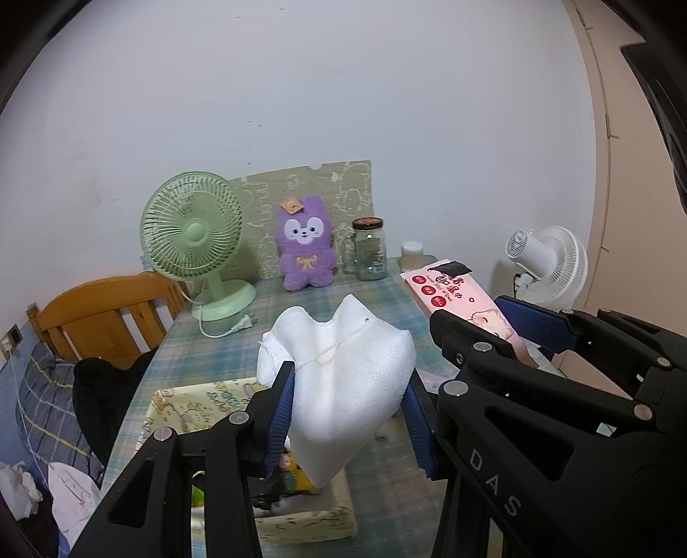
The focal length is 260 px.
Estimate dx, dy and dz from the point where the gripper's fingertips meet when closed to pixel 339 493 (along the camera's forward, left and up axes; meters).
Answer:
(0.016, 0.004, -0.098)

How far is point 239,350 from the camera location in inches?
17.65

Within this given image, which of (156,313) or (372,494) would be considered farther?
(156,313)

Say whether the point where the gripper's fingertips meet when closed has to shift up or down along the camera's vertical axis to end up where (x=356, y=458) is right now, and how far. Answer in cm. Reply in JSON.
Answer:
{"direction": "down", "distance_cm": 14.3}

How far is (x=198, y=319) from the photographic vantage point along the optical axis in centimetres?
55.0

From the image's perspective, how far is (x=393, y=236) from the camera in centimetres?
71.7

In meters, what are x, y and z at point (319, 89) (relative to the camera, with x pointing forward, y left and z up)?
(0.492, 0.065, 0.516)

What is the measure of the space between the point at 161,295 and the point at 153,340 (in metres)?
0.194

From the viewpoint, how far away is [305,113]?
519 millimetres

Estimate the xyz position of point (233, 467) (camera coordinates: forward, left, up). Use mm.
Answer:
(52, 28, -42)

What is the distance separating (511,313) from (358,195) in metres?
0.595

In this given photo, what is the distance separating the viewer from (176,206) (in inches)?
15.17

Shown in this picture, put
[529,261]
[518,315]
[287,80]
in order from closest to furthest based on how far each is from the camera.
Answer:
[518,315] → [287,80] → [529,261]

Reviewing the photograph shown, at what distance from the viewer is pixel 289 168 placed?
1.916ft

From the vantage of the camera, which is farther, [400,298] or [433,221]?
[433,221]

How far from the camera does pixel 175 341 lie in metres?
0.481

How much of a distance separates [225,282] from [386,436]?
57.0 centimetres

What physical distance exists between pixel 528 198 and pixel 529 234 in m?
0.249

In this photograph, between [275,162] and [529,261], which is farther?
[529,261]

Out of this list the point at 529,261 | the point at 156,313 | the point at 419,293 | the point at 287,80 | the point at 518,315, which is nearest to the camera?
the point at 518,315

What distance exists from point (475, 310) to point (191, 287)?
2.448 ft

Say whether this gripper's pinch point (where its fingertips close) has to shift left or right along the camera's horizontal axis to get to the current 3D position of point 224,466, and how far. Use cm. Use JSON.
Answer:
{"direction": "left", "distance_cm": 3.0}

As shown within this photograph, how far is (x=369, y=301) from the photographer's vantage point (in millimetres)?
551

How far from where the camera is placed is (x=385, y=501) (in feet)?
0.690

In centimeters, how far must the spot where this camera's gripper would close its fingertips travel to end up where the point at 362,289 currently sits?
48.0

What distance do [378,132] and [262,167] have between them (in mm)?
303

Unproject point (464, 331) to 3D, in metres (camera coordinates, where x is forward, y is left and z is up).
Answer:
(0.106, -0.051, -0.013)
